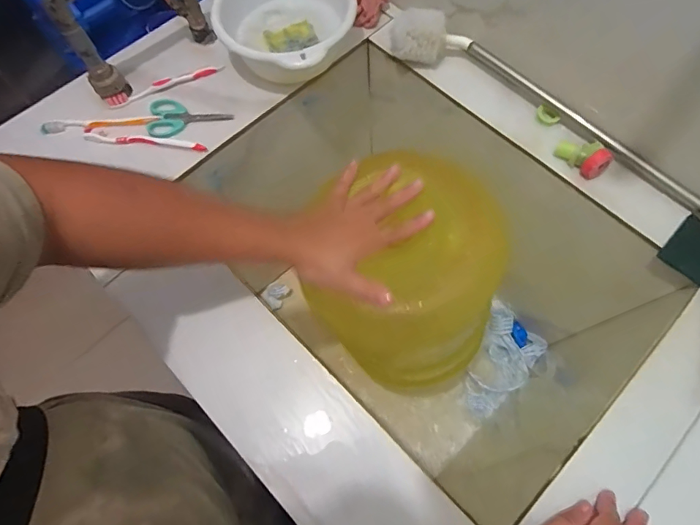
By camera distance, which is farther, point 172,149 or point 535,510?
point 172,149

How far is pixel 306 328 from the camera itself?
946mm

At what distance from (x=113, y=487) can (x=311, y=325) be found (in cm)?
64.0

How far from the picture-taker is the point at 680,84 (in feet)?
1.679

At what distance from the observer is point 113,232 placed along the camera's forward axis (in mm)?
356

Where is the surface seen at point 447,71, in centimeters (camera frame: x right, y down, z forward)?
(15.1, -29.7, 68.1)

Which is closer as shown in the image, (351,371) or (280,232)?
(280,232)

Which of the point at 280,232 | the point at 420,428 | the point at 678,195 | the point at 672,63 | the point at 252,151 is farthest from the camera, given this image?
the point at 420,428

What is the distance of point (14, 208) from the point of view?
0.286 meters

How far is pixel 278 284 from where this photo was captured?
0.971 metres

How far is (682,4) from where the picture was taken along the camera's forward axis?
0.467m

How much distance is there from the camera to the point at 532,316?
939mm

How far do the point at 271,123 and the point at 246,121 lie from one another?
4.3cm

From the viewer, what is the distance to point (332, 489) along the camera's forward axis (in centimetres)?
46.0

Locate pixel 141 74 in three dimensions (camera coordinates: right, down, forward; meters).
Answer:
(-0.326, -0.292, 0.683)

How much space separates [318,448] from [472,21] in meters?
0.628

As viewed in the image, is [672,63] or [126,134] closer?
[672,63]

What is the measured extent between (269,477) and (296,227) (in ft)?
0.883

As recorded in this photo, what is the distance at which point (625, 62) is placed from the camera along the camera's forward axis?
1.768 feet

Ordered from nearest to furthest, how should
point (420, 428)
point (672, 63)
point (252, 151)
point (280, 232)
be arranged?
point (280, 232), point (672, 63), point (252, 151), point (420, 428)

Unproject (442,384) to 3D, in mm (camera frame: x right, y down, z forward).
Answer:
(188, 250, 891)

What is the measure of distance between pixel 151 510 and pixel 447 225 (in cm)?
38.0

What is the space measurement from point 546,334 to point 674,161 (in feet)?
1.433
